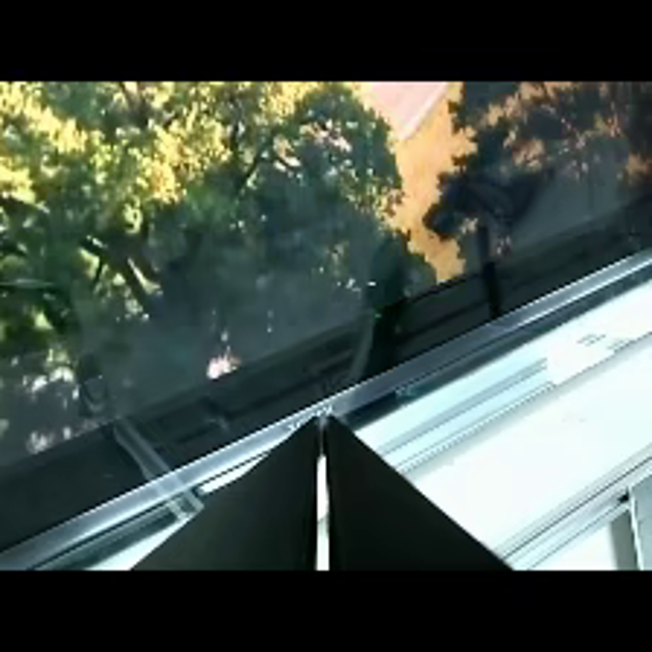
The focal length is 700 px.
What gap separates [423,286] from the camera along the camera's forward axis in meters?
0.409

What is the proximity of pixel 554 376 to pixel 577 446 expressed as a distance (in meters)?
0.054

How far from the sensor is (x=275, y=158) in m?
0.348

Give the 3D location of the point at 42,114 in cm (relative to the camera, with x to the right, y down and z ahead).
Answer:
(-11.0, -9.4, 29.4)

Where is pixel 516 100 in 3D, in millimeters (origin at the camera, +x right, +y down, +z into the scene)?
(128, -142, 419)

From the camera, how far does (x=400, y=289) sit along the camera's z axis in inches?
15.79

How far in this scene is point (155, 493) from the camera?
346 millimetres

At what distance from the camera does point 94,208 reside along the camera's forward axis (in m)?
0.310

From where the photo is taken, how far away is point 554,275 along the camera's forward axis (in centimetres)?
46.0

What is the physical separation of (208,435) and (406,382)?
125 mm

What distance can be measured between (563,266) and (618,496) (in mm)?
167

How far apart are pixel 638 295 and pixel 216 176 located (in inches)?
13.01

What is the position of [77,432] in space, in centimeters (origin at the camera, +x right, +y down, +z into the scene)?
(-10.5, 4.4, 32.3)

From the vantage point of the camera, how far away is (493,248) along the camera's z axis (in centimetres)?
43.1

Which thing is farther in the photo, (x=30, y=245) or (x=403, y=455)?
(x=403, y=455)

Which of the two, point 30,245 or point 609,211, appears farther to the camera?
point 609,211

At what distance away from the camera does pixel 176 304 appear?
336mm

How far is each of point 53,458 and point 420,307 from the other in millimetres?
217

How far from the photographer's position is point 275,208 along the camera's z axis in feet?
1.159

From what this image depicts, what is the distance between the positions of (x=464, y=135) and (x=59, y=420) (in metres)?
0.271

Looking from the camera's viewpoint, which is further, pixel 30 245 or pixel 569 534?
pixel 569 534
